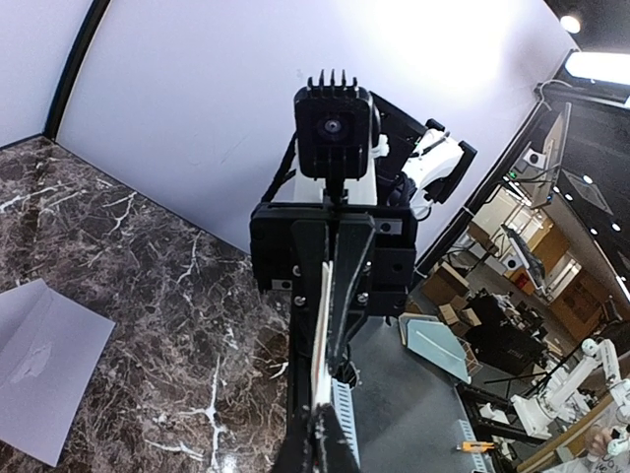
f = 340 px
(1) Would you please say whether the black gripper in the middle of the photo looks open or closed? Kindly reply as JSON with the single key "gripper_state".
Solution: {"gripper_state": "closed"}
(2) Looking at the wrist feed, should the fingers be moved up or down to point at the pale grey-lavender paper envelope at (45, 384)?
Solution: Down.
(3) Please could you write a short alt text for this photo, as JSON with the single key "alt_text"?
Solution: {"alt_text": "Tilted view of a black robotic gripper with a camera mounted on it, above a dark marble-patterned surface, with a white wall behind and a cluttered workspace with a white robot arm at right."}
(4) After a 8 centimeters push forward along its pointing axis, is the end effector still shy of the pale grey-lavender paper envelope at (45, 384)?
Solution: Yes.
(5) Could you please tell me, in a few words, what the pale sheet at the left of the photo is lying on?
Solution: A dark marble-patterned surface
